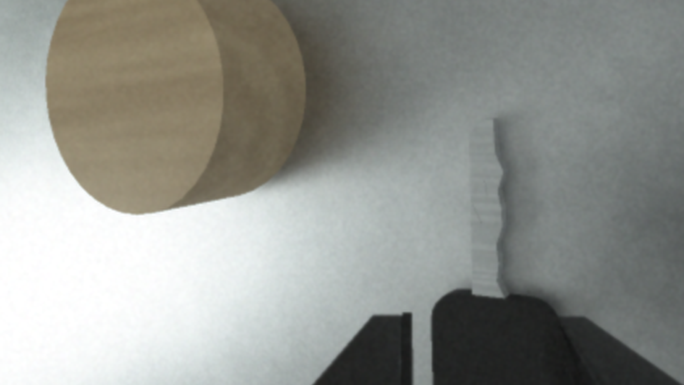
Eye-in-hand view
Operator: The cylinder and the key, which one is more close to the robot fingers?
Robot: the key
Operator: The gripper must shift which way to line up with pixel (x=337, y=115), left or right?
Robot: left
Operator: What distance along the pointing axis separates the jaws from pixel (x=337, y=115) in mm?
Robot: about 56mm
Operator: Looking at the wrist feed, should the fingers be moved up or down to point at pixel (x=337, y=115)?
Robot: up
